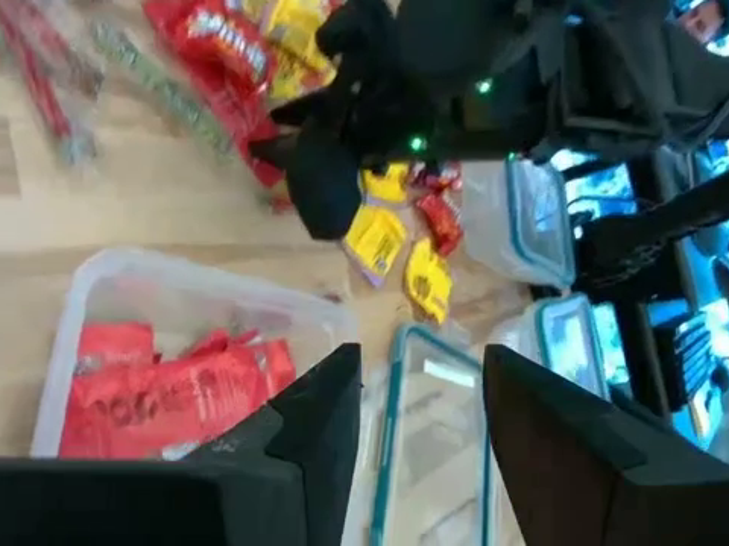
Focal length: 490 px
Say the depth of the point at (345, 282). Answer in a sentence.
The point at (345, 282) sits 44.4 cm from the camera.
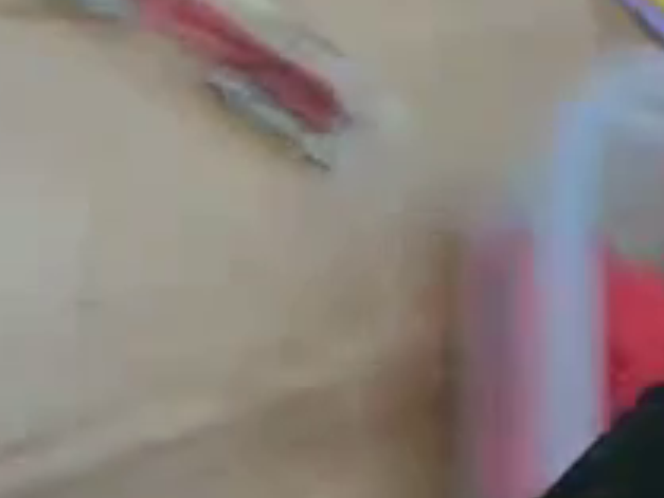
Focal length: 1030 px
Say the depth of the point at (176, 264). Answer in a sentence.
The point at (176, 264) sits 23.2 cm from the camera.
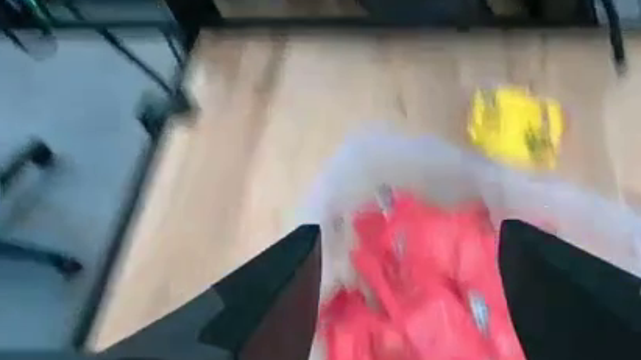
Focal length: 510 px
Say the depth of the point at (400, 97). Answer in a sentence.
The point at (400, 97) sits 45.7 cm from the camera.
